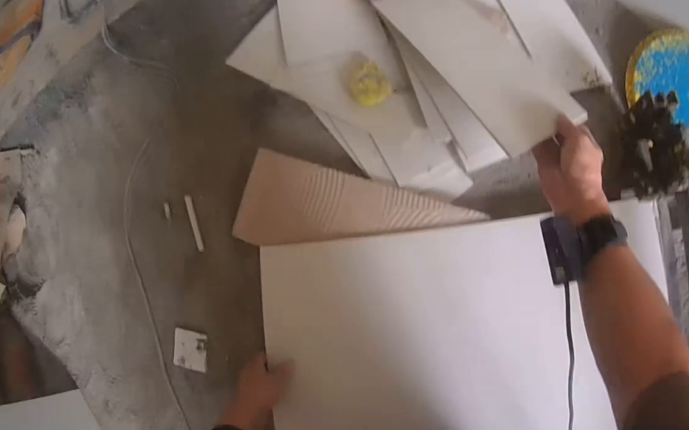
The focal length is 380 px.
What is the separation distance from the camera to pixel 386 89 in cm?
58.6

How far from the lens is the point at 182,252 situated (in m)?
0.639

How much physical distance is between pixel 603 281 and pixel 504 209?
0.980 ft

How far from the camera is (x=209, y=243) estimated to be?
0.637 meters

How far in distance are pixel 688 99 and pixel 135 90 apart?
3.832 ft

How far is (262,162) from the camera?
612mm

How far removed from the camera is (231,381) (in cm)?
56.1

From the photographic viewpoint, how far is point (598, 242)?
31.7 cm

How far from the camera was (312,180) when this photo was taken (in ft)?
1.964

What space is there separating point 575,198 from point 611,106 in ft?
1.204

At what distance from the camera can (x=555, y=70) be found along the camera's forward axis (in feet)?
1.904

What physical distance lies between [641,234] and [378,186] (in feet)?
1.452

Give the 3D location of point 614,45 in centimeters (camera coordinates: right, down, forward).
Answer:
(54.4, -33.7, 57.2)

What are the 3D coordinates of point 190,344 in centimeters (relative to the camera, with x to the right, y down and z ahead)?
(-26.9, 22.8, 59.6)

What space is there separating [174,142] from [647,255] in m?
0.875

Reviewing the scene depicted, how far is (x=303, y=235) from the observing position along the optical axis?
59.0 cm

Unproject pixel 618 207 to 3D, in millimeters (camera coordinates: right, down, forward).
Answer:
(431, -1, 489)

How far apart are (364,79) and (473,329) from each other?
1.358ft
